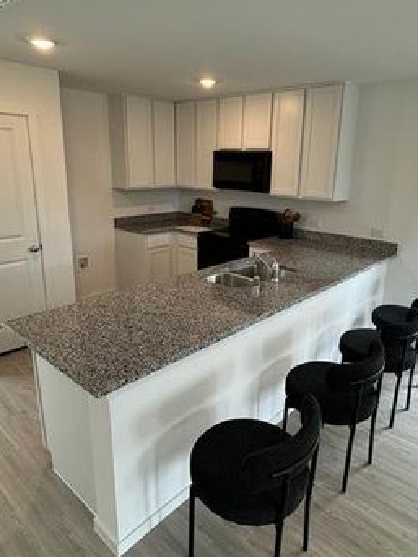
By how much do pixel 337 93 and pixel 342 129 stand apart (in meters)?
0.32

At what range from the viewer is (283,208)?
4358mm

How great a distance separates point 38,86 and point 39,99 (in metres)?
0.10

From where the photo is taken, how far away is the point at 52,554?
5.99 feet

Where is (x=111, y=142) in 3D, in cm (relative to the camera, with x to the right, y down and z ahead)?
(-117, -168, 471)

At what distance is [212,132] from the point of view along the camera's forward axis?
178 inches

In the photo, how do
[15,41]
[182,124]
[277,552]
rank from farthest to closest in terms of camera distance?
[182,124] → [15,41] → [277,552]

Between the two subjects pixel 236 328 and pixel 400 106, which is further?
pixel 400 106

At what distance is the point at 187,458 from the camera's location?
6.75 ft

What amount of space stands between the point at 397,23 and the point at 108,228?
150 inches

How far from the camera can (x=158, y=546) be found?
186cm

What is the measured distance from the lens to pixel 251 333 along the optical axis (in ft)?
7.19

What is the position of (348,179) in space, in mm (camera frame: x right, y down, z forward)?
(1409, -1001, 3750)

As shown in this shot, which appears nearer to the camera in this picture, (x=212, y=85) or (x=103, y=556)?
(x=103, y=556)

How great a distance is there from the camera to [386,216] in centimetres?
362

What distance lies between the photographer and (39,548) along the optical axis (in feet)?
6.09

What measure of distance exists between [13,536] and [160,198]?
4265 mm

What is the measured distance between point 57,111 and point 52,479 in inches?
118

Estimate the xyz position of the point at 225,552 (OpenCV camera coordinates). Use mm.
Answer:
(83, 1273, 1823)

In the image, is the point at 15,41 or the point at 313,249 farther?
the point at 313,249

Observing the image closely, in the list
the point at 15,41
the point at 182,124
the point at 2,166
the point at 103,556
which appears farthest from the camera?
the point at 182,124

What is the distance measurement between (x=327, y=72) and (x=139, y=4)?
183cm

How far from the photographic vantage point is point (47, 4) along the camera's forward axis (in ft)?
6.20
